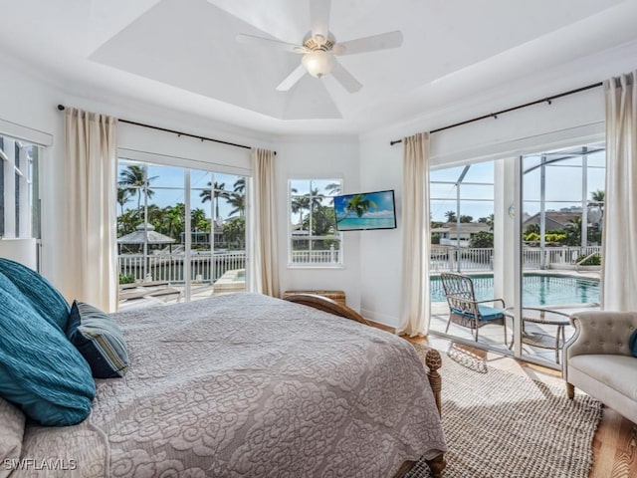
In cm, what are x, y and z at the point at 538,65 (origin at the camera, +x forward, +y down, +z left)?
(272, -152, -192)

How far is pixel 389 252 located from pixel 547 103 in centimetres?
234

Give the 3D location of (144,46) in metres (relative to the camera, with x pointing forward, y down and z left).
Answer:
(2.69, -1.66, 1.50)

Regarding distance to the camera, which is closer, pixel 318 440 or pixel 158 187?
pixel 318 440

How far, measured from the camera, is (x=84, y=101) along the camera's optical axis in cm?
313

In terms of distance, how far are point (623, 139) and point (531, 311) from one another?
1691mm

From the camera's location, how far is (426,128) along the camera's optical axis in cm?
386

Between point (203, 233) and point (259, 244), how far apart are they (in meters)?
0.74

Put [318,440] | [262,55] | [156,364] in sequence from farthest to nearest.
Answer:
1. [262,55]
2. [156,364]
3. [318,440]

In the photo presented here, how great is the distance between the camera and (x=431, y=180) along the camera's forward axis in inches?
158

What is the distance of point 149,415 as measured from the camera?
37.6 inches

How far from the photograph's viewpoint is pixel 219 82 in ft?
10.5

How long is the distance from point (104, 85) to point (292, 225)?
2745 millimetres

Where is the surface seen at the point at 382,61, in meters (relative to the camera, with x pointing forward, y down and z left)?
(3.00, -1.71, -0.62)

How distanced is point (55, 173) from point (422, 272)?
401 centimetres

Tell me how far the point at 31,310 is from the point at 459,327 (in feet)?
13.5

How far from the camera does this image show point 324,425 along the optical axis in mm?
1118

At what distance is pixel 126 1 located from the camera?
7.35ft

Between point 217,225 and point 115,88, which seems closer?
point 115,88

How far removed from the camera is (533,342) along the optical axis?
316 cm

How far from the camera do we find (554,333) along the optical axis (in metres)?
3.07

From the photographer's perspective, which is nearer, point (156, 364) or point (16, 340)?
point (16, 340)

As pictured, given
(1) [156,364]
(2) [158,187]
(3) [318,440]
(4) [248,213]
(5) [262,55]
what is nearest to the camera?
(3) [318,440]
